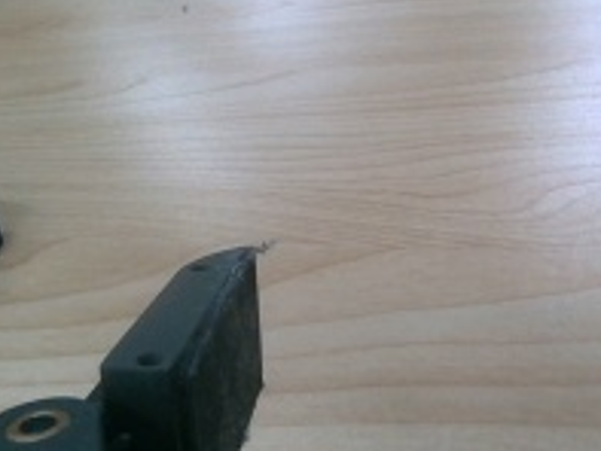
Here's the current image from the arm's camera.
Query: Estimate the camera's range to the spot at pixel x=276, y=434.
Result: About 14.9 cm.
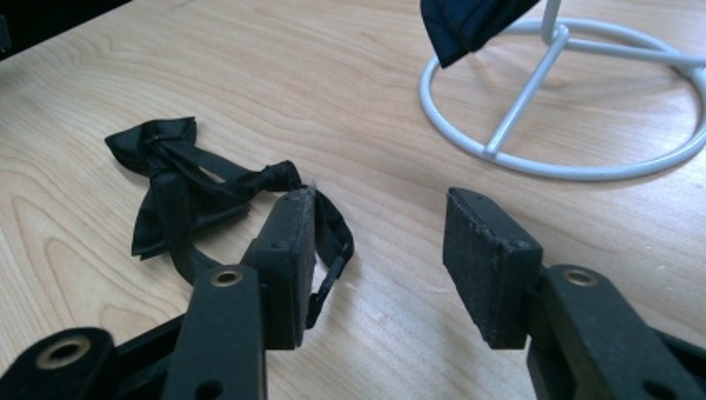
Query: Estimate the camera's range to the spot at pixel x=427, y=79.
Result: About 20.4 cm.
